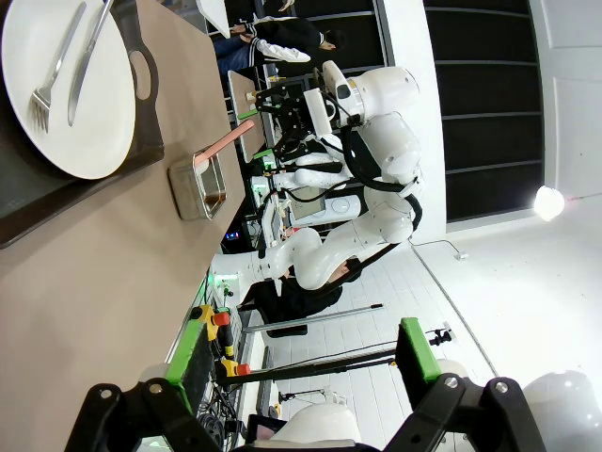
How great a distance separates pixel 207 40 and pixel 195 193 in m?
0.721

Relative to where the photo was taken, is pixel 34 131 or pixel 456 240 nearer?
pixel 34 131

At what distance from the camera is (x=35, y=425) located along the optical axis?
183 millimetres

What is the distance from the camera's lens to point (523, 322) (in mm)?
2874

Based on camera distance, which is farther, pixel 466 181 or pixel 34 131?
pixel 466 181

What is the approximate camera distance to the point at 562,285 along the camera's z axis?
3.119 meters

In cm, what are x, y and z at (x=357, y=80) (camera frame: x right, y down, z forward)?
(10.9, -28.2, 59.1)

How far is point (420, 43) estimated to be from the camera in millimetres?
4101

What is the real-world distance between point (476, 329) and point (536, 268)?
141.9 centimetres

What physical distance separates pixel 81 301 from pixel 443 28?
17.439 ft

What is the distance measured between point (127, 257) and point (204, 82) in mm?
688

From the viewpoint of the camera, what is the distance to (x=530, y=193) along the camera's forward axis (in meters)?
4.821

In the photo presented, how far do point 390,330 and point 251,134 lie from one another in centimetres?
241.7

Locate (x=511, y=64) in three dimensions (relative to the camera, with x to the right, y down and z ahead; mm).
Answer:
(3251, -2563, 4095)

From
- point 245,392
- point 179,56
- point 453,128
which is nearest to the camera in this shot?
point 179,56

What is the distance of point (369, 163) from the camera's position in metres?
0.687

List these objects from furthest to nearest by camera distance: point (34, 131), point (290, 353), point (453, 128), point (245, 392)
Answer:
point (453, 128)
point (290, 353)
point (245, 392)
point (34, 131)

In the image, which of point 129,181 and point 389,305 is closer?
point 129,181

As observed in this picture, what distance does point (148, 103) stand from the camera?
1.558 ft

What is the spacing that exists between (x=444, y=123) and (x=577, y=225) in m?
2.660

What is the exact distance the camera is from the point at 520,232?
4.470 m

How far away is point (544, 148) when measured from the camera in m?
4.527

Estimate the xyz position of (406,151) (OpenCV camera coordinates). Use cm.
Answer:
(20.7, -15.5, 62.6)
